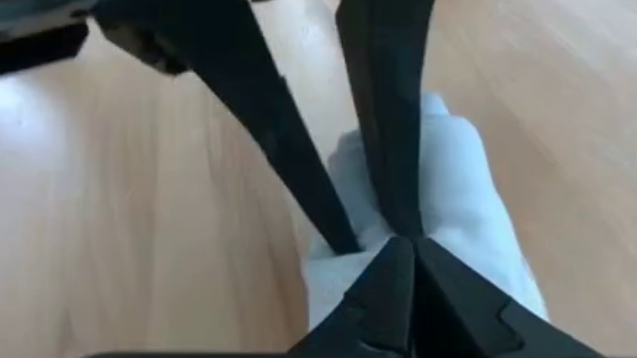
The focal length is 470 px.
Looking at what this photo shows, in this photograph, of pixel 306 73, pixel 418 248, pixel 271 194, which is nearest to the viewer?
pixel 418 248

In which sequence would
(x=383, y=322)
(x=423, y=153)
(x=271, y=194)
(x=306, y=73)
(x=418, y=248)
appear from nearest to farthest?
(x=383, y=322) → (x=418, y=248) → (x=423, y=153) → (x=271, y=194) → (x=306, y=73)

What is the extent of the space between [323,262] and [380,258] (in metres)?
0.037

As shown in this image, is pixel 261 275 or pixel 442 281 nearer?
pixel 442 281

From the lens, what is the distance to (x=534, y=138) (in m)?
0.163

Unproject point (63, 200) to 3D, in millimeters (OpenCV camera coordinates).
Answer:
(-94, 8, 185)

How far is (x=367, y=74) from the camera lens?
0.112 m

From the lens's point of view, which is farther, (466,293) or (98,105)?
(98,105)

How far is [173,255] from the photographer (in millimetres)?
156

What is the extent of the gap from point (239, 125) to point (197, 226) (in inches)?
2.06

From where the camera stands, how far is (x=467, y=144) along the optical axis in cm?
13.1

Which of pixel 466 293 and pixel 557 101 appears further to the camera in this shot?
pixel 557 101

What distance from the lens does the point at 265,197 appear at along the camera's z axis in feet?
0.549

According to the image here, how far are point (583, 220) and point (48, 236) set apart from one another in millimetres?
177

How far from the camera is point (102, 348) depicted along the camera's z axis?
0.138m

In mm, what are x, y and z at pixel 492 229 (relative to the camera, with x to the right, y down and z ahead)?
(44, 13, 115)

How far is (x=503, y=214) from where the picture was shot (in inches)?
4.81

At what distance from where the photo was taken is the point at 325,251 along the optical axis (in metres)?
0.127

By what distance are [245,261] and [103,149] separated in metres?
0.092

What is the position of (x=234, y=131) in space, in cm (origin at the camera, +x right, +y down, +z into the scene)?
(-3.3, -1.9, 19.6)

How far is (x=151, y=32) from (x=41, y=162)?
13.5 centimetres

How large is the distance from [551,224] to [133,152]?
0.159m

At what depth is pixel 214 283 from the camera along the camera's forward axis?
14.6cm
